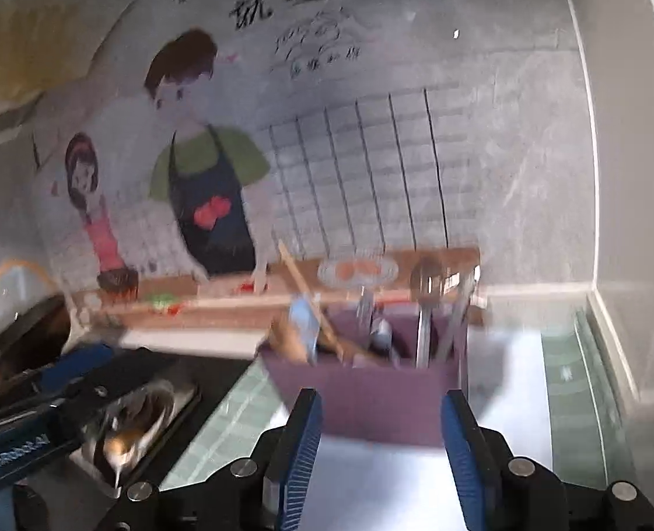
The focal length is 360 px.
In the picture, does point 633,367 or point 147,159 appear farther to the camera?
point 147,159

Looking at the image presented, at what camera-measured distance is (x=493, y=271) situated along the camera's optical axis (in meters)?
0.408

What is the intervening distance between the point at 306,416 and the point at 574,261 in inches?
15.71

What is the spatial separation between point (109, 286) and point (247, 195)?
0.542 meters

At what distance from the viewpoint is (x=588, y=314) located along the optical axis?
0.333 metres

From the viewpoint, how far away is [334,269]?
0.505m

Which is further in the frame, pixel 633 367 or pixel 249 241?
pixel 249 241

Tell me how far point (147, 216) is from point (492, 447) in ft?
2.267

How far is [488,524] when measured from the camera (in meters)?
0.054

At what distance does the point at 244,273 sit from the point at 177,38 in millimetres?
409

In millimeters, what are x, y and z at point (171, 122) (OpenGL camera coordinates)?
(-259, 235, -516)

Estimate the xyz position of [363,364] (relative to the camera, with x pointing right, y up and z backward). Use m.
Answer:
(0.028, -0.077, -0.272)

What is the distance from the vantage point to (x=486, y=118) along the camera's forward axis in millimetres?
342

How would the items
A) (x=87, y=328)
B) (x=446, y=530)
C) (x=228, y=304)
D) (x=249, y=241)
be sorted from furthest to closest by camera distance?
(x=87, y=328), (x=228, y=304), (x=249, y=241), (x=446, y=530)

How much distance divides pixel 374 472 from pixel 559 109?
0.416 m

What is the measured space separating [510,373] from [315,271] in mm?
298

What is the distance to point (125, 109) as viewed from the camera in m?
0.545

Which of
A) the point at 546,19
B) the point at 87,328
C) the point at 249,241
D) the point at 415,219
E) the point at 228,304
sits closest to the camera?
the point at 546,19

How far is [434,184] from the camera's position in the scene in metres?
0.398

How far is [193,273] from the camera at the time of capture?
2.072 ft

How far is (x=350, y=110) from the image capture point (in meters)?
0.402

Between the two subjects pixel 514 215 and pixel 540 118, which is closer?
pixel 540 118

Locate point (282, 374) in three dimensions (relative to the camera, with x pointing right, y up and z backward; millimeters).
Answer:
(-43, -99, -320)
